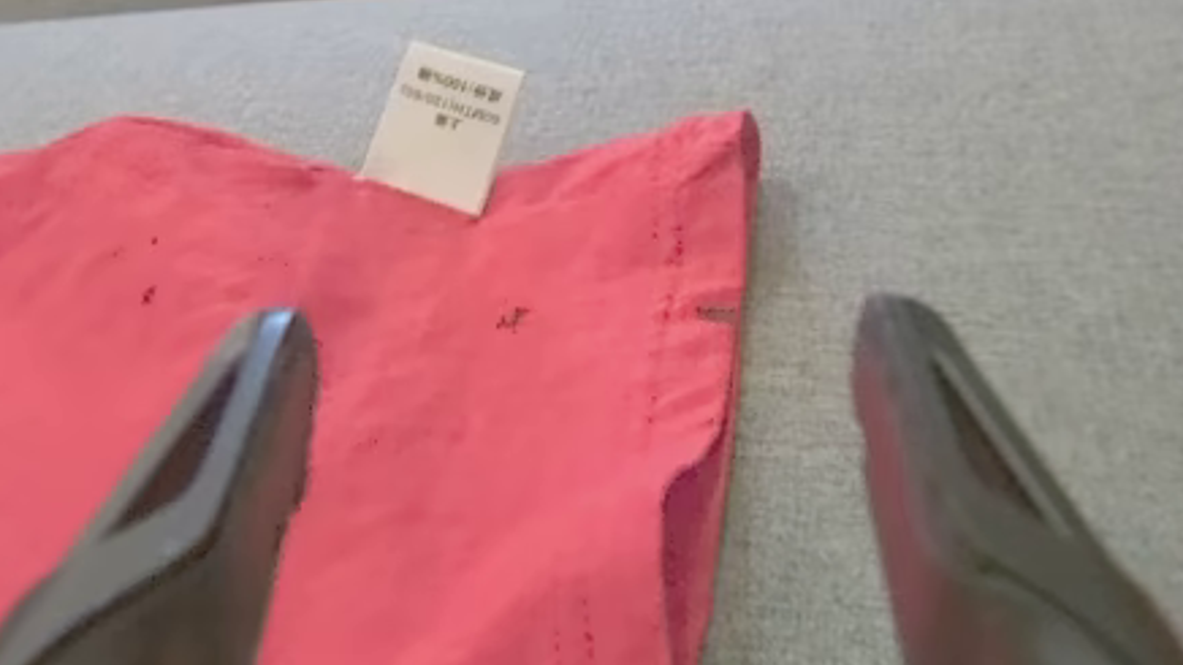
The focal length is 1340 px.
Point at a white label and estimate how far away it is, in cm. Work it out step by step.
Pixel: (446, 115)
Endpoints: (421, 196), (468, 54)
Size in pixels = √((468 − 421)² + (196 − 54)²) = 150 px
Physical size ≈ 3.1 cm
Distance from the camera = focal length × physical size / size in pixels = 1340 × 3.1 / 150 = 27.7 cm
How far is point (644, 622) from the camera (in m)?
0.184
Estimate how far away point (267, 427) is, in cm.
9.7
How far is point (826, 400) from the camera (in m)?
0.221
